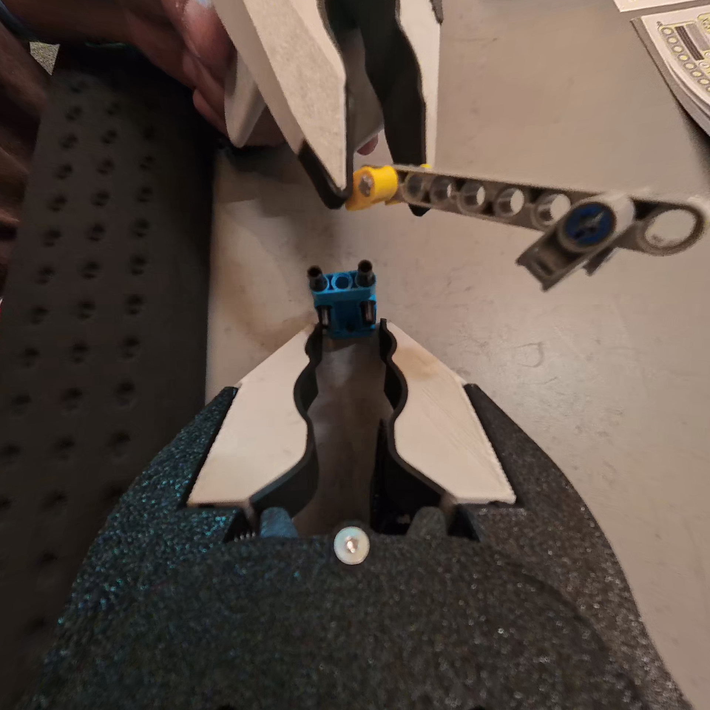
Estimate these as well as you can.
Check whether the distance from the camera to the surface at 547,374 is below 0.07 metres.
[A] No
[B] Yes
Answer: A
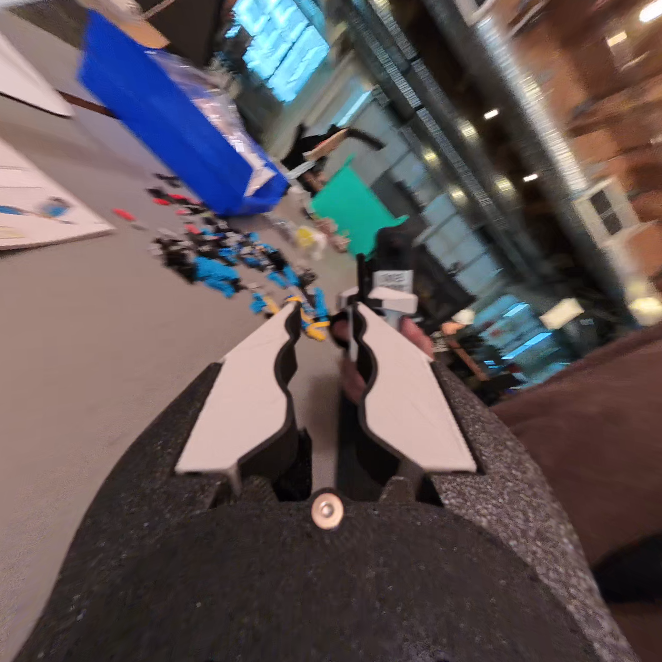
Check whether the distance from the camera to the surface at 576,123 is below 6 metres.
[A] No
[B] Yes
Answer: B
